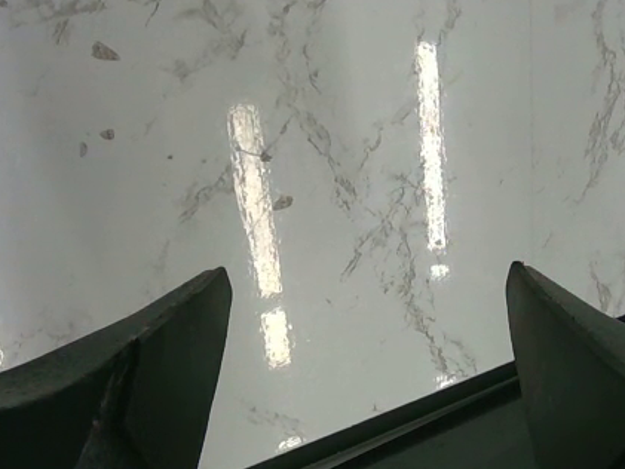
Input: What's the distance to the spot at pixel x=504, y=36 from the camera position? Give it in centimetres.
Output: 32.5
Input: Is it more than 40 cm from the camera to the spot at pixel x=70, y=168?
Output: No
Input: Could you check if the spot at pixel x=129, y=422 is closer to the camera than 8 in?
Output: Yes
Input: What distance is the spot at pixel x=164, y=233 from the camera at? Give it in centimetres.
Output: 27.3
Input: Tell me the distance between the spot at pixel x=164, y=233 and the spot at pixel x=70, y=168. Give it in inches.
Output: 1.9
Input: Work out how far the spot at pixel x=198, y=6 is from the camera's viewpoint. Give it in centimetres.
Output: 25.6
